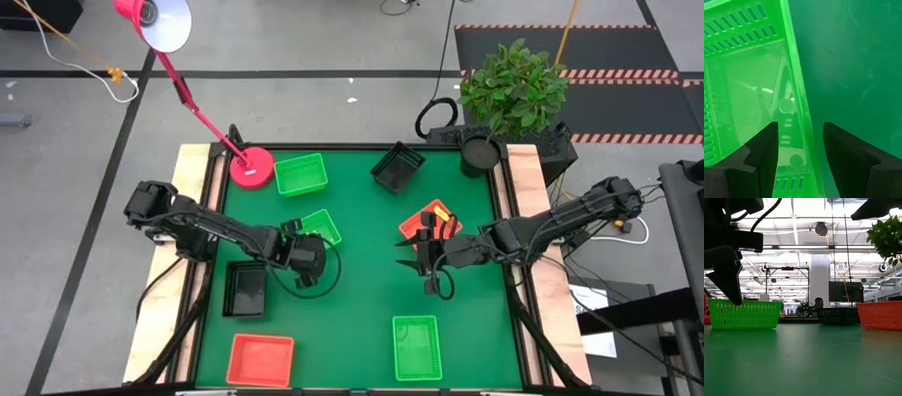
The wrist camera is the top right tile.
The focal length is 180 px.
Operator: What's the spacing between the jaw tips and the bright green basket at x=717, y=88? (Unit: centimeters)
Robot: 11.4 cm.
